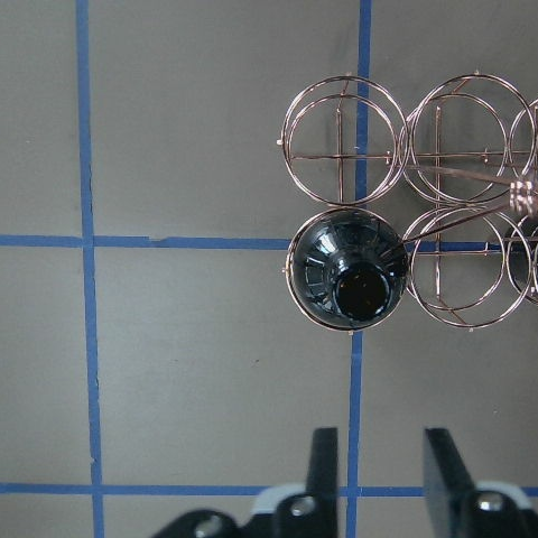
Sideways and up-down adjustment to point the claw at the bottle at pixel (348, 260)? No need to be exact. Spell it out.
Left by ten millimetres, then up by fifty-six millimetres.

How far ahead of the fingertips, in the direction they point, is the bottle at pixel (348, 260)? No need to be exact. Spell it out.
Seventy-three millimetres.

